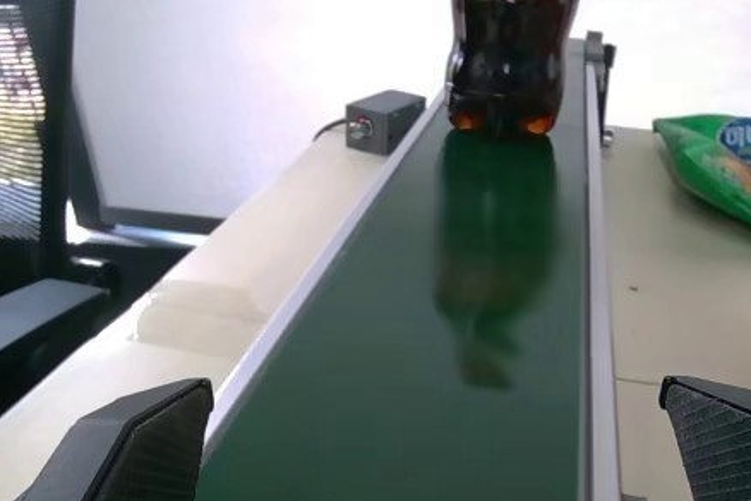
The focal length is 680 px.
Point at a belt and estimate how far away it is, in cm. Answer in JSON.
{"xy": [412, 434], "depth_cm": 15.0}
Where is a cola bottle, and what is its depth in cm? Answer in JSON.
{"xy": [516, 21], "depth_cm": 30.6}
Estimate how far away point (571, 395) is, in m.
0.16
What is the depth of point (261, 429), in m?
0.15
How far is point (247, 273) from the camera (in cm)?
37.7
